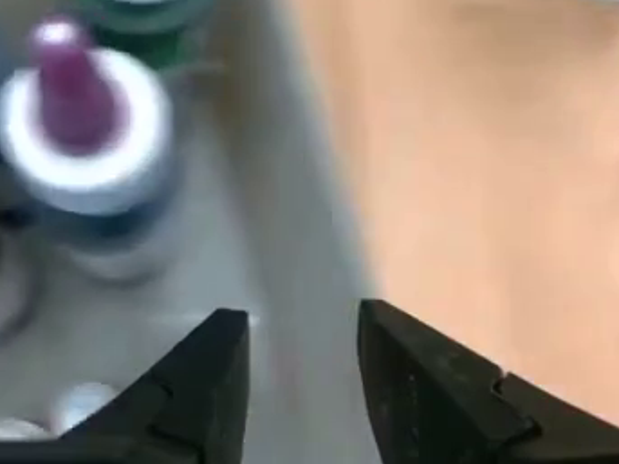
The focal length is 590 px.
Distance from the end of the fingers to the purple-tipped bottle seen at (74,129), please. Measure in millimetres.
53 millimetres

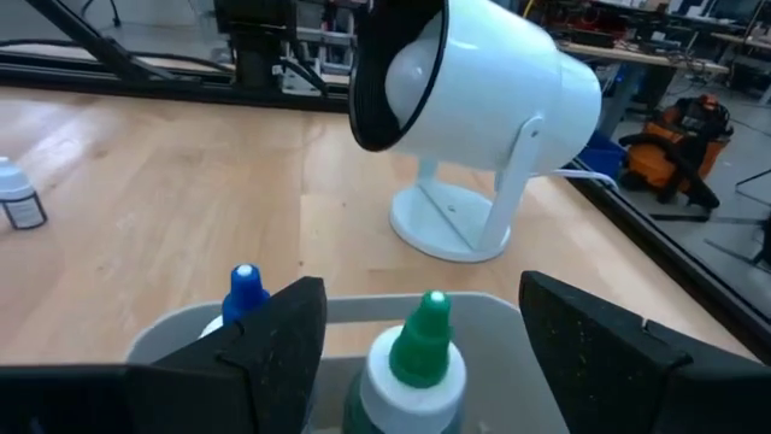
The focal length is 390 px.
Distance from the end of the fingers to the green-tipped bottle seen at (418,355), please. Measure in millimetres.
21 millimetres

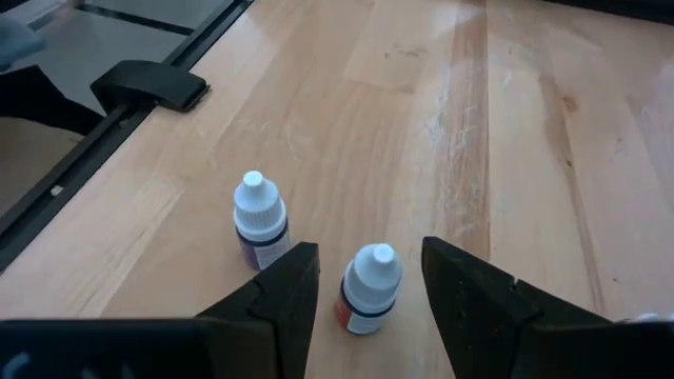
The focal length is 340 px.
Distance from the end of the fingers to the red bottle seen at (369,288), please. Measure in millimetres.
15 millimetres

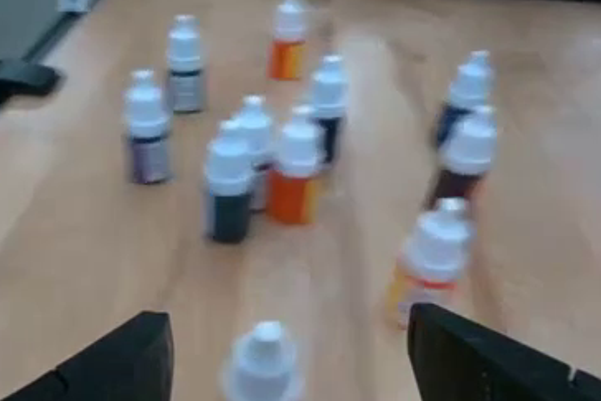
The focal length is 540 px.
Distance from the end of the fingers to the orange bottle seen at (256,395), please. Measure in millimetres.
26 millimetres

